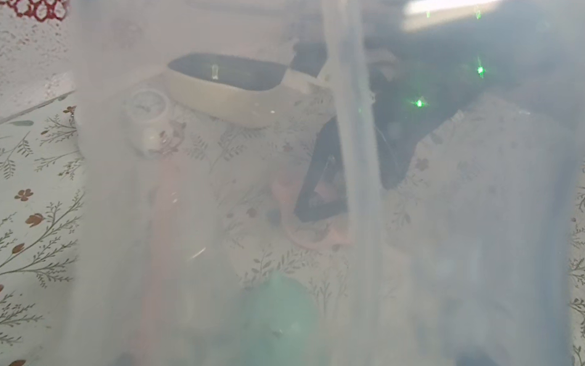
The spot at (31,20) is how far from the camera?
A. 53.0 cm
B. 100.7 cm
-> A
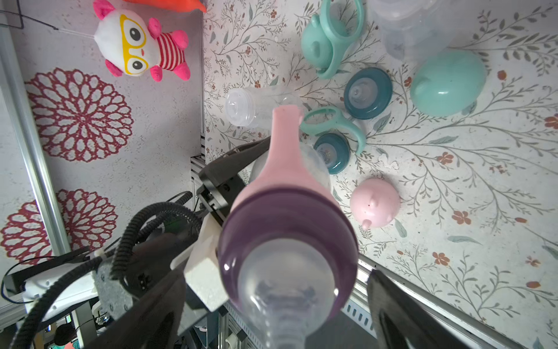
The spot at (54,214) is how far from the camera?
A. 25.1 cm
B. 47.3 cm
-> B
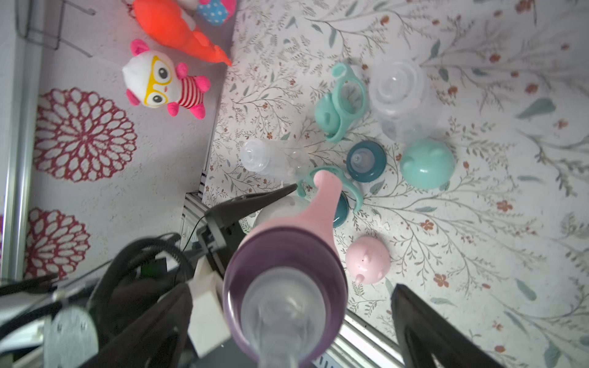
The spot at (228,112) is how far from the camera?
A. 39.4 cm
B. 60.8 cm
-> B
